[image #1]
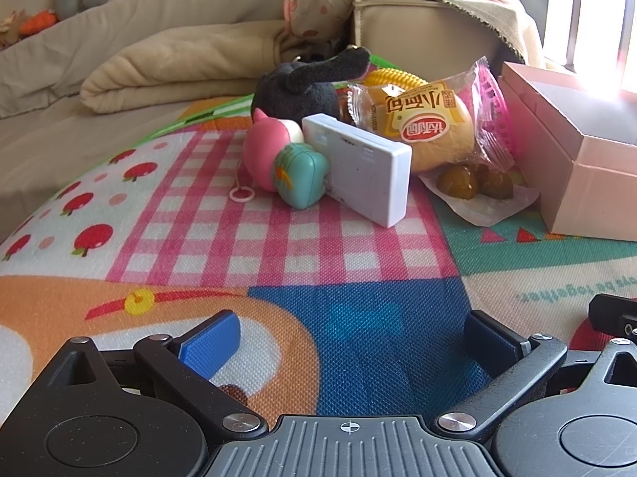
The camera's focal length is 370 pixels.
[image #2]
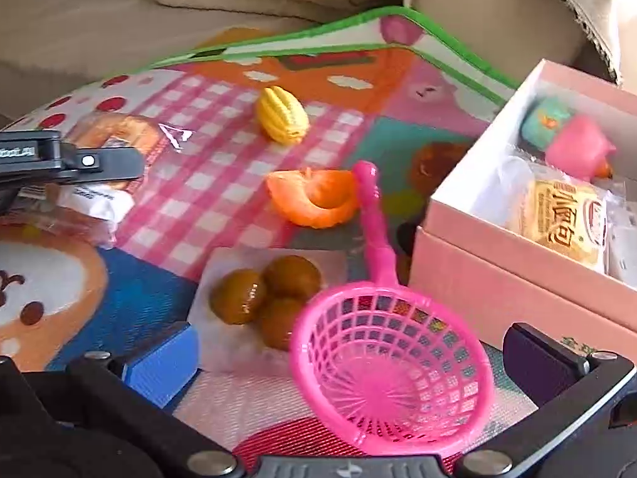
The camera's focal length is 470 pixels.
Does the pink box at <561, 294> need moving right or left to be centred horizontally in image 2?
left
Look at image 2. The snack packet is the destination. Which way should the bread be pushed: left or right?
right
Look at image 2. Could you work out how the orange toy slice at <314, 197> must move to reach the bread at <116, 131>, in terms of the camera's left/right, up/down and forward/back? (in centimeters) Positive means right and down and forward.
[-12.7, -4.2, -0.1]
